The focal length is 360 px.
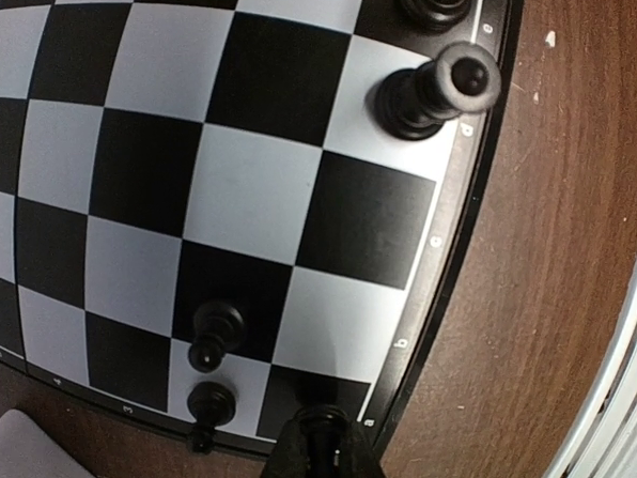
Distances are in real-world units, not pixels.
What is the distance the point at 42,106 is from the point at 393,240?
0.371 feet

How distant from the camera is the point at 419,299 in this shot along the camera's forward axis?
0.098m

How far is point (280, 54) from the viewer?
0.273 feet

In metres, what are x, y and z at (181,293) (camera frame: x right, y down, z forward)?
(-0.039, 0.015, 0.097)

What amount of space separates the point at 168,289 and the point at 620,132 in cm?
17.3

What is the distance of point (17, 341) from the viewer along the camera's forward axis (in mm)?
100

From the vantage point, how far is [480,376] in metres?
0.124

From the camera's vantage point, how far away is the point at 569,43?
98mm

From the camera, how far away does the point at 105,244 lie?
9.3 cm

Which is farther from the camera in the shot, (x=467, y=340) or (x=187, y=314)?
(x=467, y=340)

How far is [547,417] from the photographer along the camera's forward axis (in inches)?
5.18

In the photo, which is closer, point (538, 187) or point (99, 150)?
point (99, 150)

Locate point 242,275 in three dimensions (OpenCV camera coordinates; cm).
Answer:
(-2.1, 1.0, 9.6)

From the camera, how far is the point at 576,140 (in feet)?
0.346

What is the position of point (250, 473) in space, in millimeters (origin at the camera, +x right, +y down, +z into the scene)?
(-30, 102, 133)

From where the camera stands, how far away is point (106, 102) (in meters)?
0.084

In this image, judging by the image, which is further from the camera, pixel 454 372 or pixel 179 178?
pixel 454 372

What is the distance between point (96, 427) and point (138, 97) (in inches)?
5.56

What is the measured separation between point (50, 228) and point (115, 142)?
1.43 inches

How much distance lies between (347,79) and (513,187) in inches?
2.63

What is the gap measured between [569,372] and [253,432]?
13.5 cm
